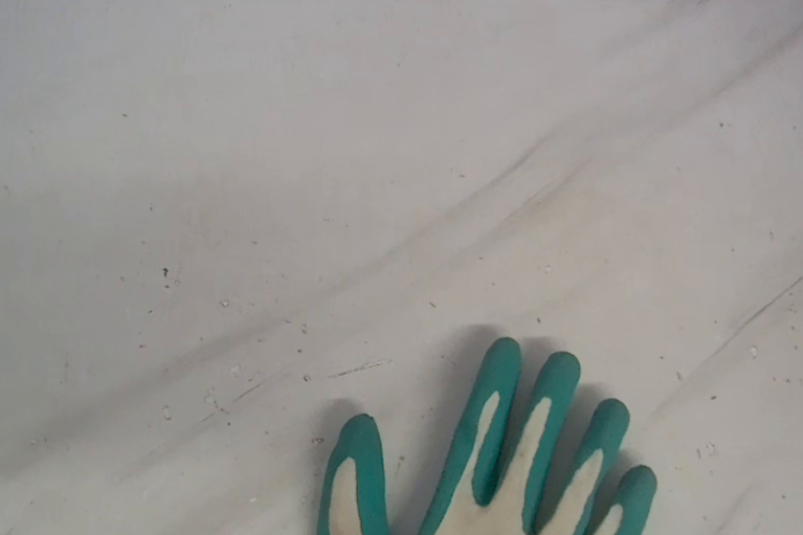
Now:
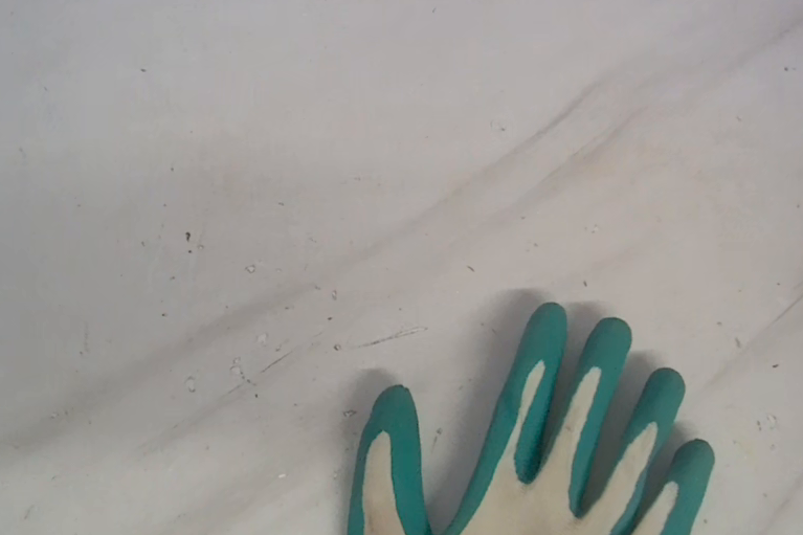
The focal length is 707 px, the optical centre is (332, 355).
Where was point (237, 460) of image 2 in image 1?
[209, 485]
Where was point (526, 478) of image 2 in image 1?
[482, 502]
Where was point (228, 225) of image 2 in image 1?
[204, 262]
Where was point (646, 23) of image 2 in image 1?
[594, 81]
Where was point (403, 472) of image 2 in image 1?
[368, 497]
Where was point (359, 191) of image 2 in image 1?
[328, 231]
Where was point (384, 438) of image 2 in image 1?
[350, 464]
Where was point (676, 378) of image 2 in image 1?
[622, 408]
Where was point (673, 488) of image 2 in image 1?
[619, 511]
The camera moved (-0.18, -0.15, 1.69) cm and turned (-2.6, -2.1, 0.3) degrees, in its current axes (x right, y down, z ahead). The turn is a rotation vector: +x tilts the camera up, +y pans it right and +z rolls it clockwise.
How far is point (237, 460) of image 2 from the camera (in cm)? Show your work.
Match in image 1: (209, 485)
Lens distortion: small, but non-square pixels can throw off triangulation
Estimated depth ≈ 27.5 cm
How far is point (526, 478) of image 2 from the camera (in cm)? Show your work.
Match in image 1: (482, 502)
Lens distortion: small, but non-square pixels can throw off triangulation
Estimated depth ≈ 26.4 cm
